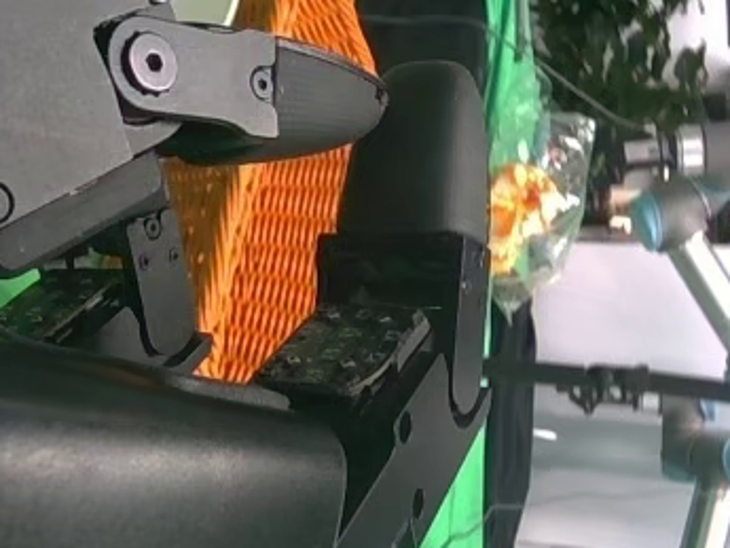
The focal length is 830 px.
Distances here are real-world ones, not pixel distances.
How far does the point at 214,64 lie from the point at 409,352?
5.8 centimetres

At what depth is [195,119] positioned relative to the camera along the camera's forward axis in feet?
0.373

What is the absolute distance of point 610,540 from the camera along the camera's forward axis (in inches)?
75.11

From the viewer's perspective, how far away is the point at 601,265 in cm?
206.8

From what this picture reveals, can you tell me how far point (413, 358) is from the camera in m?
0.142

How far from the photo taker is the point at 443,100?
0.159 m

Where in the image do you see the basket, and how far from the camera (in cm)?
[274,199], 56.0 cm

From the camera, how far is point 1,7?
3.64 inches

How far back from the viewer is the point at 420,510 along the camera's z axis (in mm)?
137

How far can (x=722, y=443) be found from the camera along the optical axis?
1395 millimetres

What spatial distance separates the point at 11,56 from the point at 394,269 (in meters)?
0.080

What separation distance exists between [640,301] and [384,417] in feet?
6.579

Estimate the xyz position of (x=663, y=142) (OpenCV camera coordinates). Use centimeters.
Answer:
(43.7, -19.3, 120.0)

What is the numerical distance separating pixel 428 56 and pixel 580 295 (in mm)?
1130

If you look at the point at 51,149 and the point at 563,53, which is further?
the point at 563,53

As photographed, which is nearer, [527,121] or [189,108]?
[189,108]

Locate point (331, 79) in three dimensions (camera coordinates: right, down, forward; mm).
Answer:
(-6, -32, 136)

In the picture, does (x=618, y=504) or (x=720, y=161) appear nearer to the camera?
(x=720, y=161)
